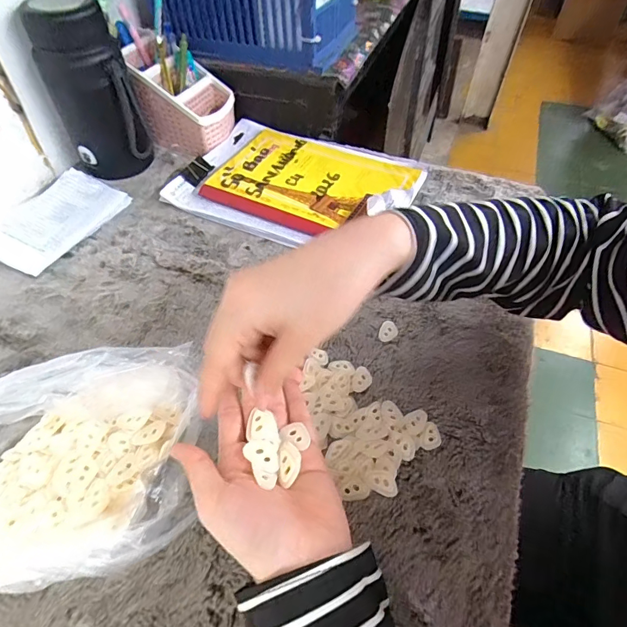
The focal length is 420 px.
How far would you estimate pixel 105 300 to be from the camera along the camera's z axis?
1.449 feet

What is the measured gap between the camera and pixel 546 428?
3.730 feet

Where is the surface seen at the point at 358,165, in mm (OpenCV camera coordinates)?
(62, -203, 574)

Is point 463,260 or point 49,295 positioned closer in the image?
point 463,260

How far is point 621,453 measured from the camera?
1080 mm

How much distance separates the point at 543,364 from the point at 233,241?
1044 millimetres

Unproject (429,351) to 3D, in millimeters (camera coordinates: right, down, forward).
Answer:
(111, 36, 401)

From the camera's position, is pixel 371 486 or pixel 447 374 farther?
pixel 447 374

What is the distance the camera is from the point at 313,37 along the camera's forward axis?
0.552 metres

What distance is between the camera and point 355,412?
14.28 inches

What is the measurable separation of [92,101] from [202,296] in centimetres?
29.6

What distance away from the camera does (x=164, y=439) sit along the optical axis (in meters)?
0.324

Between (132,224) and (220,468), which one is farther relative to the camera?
(132,224)

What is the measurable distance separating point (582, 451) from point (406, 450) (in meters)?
1.007

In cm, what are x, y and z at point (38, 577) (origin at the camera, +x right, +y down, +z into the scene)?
(-15.6, 14.9, 23.6)

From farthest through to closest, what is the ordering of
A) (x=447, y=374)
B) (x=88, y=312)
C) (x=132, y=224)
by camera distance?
(x=132, y=224) → (x=88, y=312) → (x=447, y=374)

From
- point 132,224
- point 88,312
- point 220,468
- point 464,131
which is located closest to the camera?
point 220,468

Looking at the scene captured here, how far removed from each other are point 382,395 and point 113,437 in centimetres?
22.1

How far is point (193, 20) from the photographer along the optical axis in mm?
586

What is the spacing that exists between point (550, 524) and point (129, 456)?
44.9cm

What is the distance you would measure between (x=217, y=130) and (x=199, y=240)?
20.7 centimetres

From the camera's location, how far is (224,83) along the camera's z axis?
23.92 inches

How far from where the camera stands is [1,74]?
0.473m
